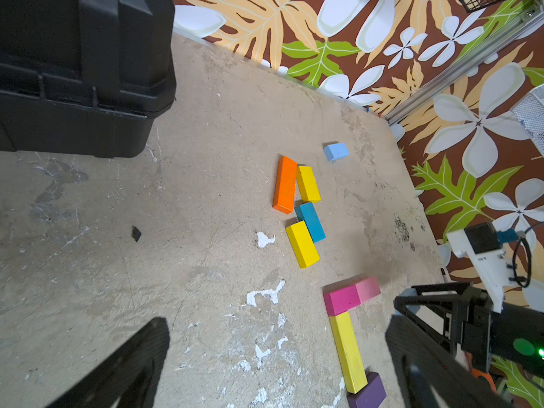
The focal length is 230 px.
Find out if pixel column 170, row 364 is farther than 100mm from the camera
yep
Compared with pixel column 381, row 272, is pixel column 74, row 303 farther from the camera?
nope
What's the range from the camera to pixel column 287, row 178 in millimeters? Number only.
364
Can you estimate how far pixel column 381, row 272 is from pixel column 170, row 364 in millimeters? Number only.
373
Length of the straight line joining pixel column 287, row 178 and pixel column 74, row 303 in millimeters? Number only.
277
